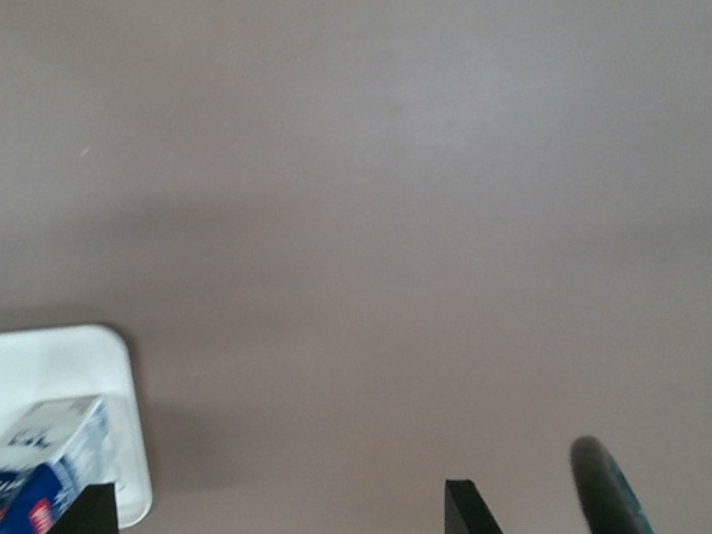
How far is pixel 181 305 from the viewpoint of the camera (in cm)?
52.6

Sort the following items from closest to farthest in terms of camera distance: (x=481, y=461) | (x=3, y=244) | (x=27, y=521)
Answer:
(x=27, y=521), (x=3, y=244), (x=481, y=461)

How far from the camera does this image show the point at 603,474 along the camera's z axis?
13.5 centimetres

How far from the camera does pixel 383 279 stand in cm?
54.0

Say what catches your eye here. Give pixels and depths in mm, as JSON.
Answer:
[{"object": "milk", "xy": [5, 494], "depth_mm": 386}]

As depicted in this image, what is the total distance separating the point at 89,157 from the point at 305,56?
214 mm

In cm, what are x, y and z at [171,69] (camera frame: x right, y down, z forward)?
(-16.3, -17.4, 48.5)

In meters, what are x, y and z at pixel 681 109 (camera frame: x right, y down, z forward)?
(0.299, -0.145, 0.536)

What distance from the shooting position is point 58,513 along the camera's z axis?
1.371 ft

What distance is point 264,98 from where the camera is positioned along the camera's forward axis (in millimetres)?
498

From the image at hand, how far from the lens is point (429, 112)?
51.4 centimetres

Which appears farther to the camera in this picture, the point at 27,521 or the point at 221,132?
the point at 221,132

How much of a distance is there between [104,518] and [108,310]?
426mm

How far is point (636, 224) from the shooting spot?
1.817 ft

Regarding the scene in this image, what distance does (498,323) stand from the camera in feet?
1.838

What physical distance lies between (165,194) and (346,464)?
1.076 ft

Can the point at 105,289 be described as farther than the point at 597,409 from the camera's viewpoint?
No

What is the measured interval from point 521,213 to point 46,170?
1.455 feet
